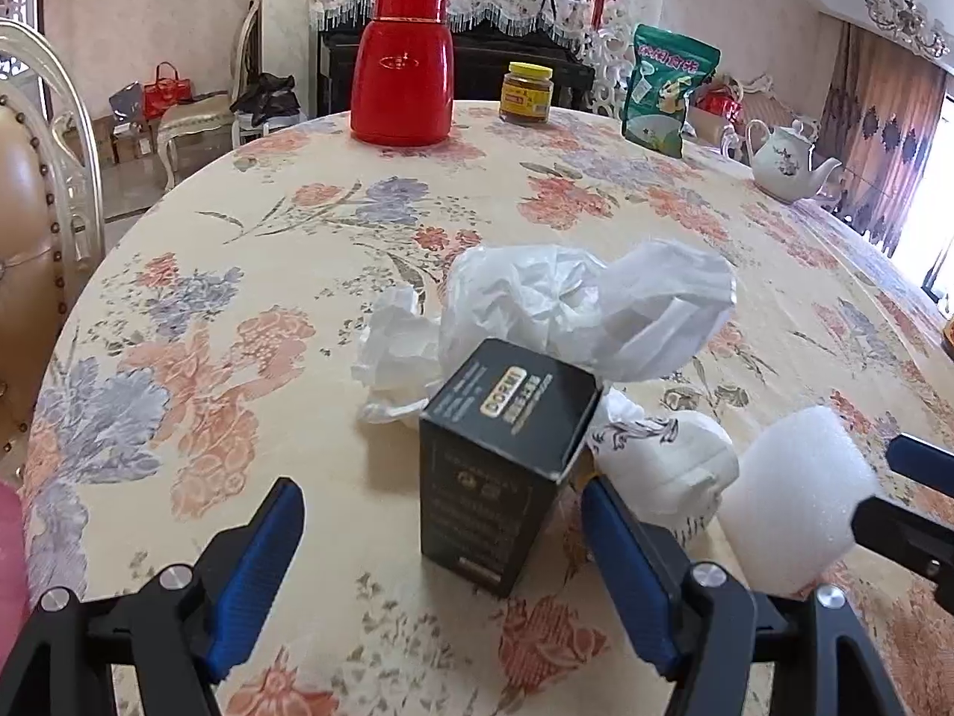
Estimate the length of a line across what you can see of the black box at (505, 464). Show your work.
Actual span: about 3.8 cm
Opposite edges: (420, 422), (558, 491)
Span in pixels = sqrt((558 - 420)^2 + (491 - 422)^2) = 154 px
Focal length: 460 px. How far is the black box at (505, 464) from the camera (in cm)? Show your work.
Distance from the camera = focal length * actual span / span in pixels = 460 * 3.8 / 154 = 11.4 cm
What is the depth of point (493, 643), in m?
0.145
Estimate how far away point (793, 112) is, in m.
3.331
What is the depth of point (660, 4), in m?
1.587
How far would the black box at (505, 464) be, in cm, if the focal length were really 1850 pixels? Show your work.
Distance from the camera = focal length * actual span / span in pixels = 1850 * 3.8 / 154 = 45.6 cm
